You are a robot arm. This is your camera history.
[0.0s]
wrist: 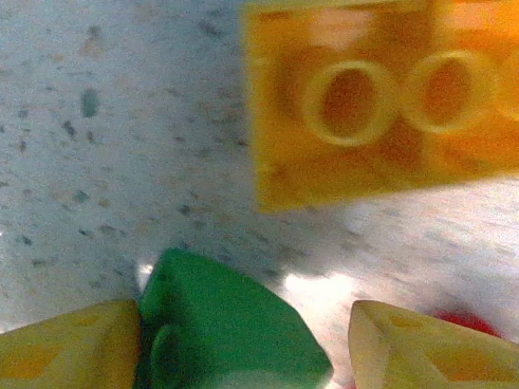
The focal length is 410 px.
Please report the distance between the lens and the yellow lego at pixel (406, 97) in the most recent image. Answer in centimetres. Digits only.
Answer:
6.4
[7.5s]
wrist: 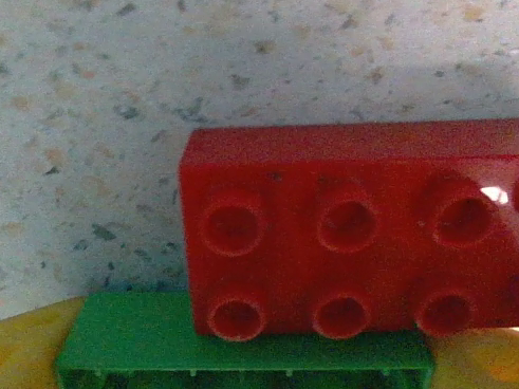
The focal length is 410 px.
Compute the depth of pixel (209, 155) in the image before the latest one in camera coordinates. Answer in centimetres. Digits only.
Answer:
8.4
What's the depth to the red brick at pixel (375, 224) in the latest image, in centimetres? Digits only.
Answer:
6.0
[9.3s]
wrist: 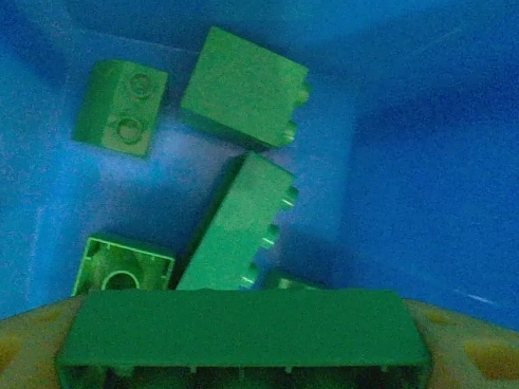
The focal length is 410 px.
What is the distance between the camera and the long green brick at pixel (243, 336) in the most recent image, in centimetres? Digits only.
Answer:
6.8
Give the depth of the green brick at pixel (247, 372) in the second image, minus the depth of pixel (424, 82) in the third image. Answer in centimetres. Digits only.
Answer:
-6.6
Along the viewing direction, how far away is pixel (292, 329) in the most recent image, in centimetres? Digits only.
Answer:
6.9
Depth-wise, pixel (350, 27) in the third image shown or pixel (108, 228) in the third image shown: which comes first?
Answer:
pixel (350, 27) in the third image shown
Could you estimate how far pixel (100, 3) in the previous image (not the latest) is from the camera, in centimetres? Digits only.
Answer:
6.5
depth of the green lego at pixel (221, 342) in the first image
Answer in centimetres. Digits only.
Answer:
8.0
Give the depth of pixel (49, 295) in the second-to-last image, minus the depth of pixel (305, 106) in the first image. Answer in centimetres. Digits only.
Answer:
2.8
